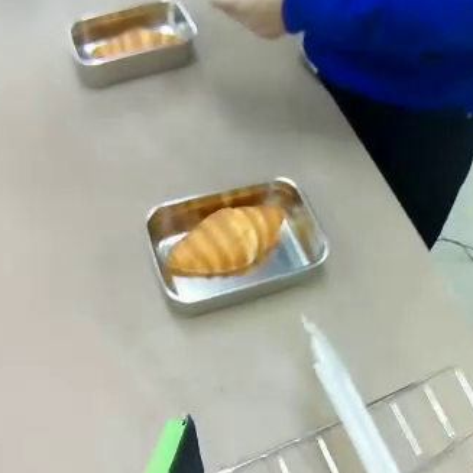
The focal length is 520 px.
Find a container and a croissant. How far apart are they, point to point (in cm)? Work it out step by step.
Container: at (301, 249), depth ≈ 62.6 cm
Croissant: at (235, 237), depth ≈ 57.0 cm
Difference across the image ≈ 7.3 cm
Depth difference = 62.6 - 57.0 = 5.6 cm
Total distance = √(difference across the image² + depth difference²) = √(7.3² + 5.6²) = 9.2 cm
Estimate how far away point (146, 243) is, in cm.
59.7
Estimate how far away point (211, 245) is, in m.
0.57
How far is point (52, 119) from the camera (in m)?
0.67
